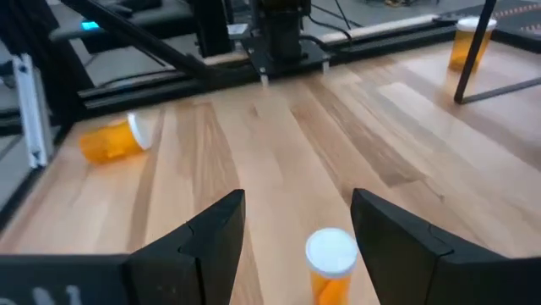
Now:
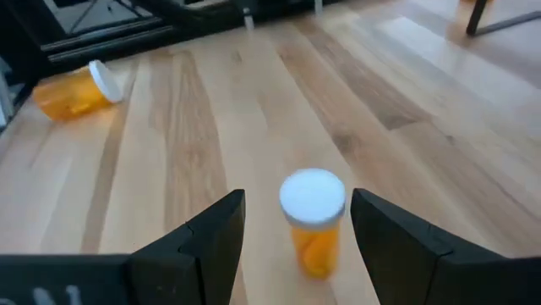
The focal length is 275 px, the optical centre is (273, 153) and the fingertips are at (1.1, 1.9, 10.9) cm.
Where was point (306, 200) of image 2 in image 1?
[326, 252]
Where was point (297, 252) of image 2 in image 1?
[314, 293]
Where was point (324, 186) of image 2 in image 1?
[339, 242]
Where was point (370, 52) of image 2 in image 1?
[371, 113]
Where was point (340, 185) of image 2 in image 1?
[352, 242]
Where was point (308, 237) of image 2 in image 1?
[323, 281]
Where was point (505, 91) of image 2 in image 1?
[488, 156]
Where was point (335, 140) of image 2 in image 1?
[342, 194]
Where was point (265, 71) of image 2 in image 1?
[279, 126]
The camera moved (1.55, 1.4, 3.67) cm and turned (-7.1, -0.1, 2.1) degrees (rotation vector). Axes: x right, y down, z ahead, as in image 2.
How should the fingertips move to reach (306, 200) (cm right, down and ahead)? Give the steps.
Same point in image 1: (326, 252)
Lens distortion: small
Without the rotation = (326, 252) rotated by (7.1, 0.1, -2.1) degrees = (327, 213)
Shift in x = 327 - 306 = 21 px
Pixels from centre = 327 - 273 = 54 px
Depth = (focal length · move right - pixels from centre · move ahead) / shift = (275 · 1.55 - 54 · 3.67) / 21 = (426.25 - 198.18) / 21 = 228.07 / 21 = 10.9 cm
Right of the camera = (x - centre x) · depth / focal length = (306 - 273) · 10.9 / 275 = 1.3 cm
Down from the camera = (y - centre y) · depth / focal length = (200 - 153) · 10.9 / 275 = 1.9 cm
Offset = (right, down, depth) - fingertips = (1.3, 1.9, 10.9) - (1.1, 1.9, 10.9) = (0.2, 0.0, 0.0) cm
Would closing now pinch that exact spot? yes
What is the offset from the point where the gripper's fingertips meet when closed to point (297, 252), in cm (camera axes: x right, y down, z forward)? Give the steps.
Same point in image 1: (314, 293)
Lens distortion: small
Without the rotation = (314, 293) rotated by (7.1, 0.1, -2.1) degrees = (317, 251)
Shift in x = 317 - 297 = 20 px
Pixels from centre = 317 - 273 = 44 px
Depth = (focal length · move right - pixels from centre · move ahead) / shift = (275 · 1.55 - 44 · 3.67) / 20 = (426.25 - 161.48) / 20 = 264.77 / 20 = 13.2 cm
Right of the camera = (x - centre x) · depth / focal length = (297 - 273) · 13.2 / 275 = 1.2 cm
Down from the camera = (y - centre y) · depth / focal length = (252 - 153) · 13.2 / 275 = 4.8 cm
Offset = (right, down, depth) - fingertips = (1.2, 4.8, 13.2) - (1.1, 1.9, 10.9) = (0.1, 2.9, 2.3) cm
Would closing now pinch that exact spot? no
